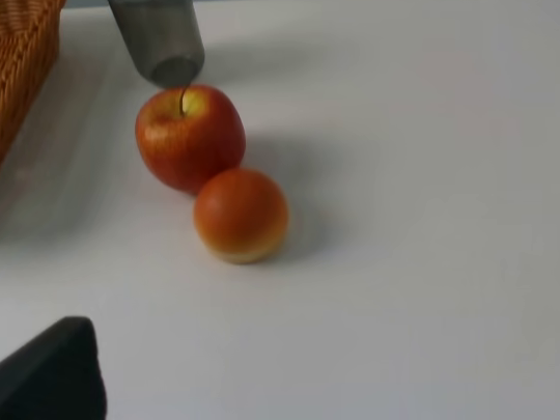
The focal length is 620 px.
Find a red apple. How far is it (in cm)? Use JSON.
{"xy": [190, 137], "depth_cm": 43.4}
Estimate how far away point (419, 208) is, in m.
0.457
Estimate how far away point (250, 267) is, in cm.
43.6
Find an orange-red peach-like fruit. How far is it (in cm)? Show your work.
Pixel: (241, 214)
Opposite edges: (220, 173), (263, 258)
Size in pixels = √((263 − 220)² + (258 − 173)²) = 95 px
True size ≈ 6.6 cm
Distance from the camera = focal length × true size / size in pixels = 620 × 6.6 / 95 = 43.1 cm
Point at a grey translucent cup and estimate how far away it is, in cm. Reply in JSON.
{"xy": [152, 21], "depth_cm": 51.8}
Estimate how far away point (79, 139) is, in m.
0.536
